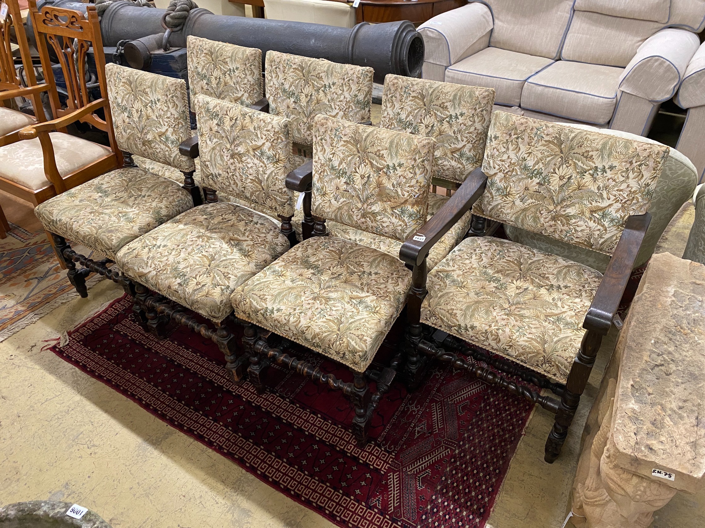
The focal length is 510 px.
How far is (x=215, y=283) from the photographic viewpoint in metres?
1.77

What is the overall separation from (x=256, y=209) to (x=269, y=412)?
897 millimetres

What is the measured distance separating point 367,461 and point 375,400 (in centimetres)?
20

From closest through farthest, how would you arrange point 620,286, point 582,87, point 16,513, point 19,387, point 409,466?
point 16,513, point 620,286, point 409,466, point 19,387, point 582,87

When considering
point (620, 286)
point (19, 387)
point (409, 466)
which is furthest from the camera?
point (19, 387)

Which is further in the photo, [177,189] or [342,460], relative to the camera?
[177,189]

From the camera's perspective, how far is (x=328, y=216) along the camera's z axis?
1861mm

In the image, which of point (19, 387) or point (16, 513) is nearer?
point (16, 513)

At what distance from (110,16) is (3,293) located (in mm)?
2156

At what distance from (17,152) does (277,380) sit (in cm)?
171

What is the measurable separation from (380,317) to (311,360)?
55cm

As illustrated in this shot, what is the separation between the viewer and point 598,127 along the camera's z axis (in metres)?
3.06

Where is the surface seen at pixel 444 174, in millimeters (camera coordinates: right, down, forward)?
(372, -362, 2072)

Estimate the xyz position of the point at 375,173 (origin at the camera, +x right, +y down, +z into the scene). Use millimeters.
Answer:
(78, -306, 1720)

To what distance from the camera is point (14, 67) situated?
2859mm

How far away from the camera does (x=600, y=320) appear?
132 centimetres

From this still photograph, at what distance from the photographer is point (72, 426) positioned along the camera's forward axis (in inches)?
72.9

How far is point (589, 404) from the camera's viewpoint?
186 cm

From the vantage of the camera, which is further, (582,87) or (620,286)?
(582,87)

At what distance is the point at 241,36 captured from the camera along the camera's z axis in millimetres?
3074

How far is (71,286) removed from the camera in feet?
8.07

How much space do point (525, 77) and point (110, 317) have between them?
2779 millimetres

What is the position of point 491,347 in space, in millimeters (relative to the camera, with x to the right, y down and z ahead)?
(422, 254, 1555)
